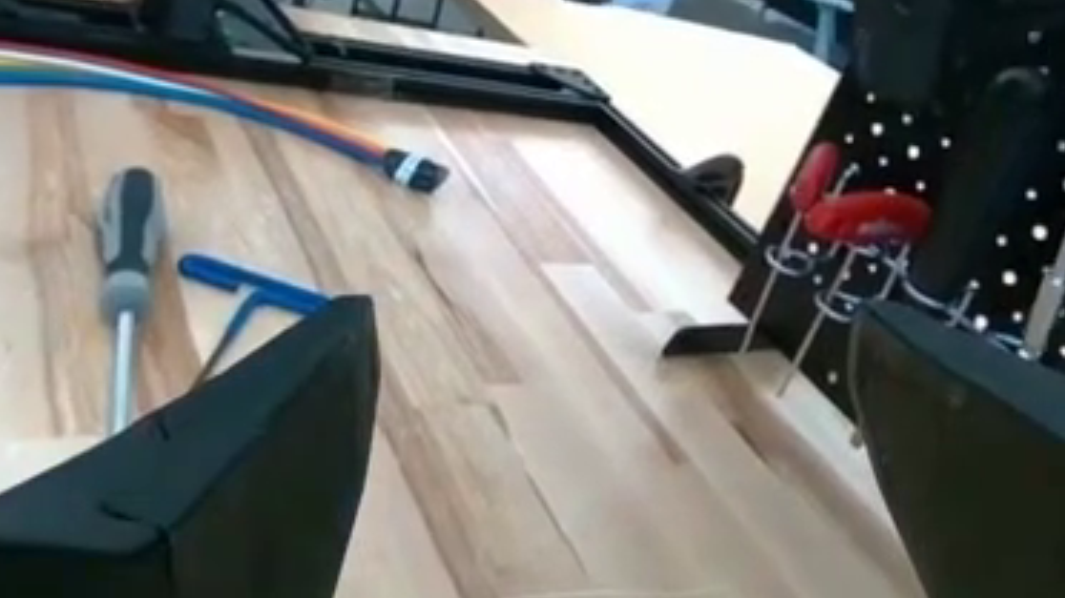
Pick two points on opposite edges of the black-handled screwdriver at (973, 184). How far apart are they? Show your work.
Physical size ≈ 3.0 cm
Endpoints: (946, 169), (1011, 204)
Size in the image = √((1011 − 946)² + (204 − 169)²) = 74 px
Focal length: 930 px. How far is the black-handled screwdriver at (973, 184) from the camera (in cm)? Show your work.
Distance = focal length × physical size ÷ size in the image = 930 × 3.0 ÷ 74 = 37.7 cm
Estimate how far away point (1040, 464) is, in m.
0.072
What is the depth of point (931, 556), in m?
0.088
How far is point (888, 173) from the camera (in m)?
0.484
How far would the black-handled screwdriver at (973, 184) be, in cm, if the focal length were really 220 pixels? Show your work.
Distance = focal length × physical size ÷ size in the image = 220 × 3.0 ÷ 74 = 8.9 cm
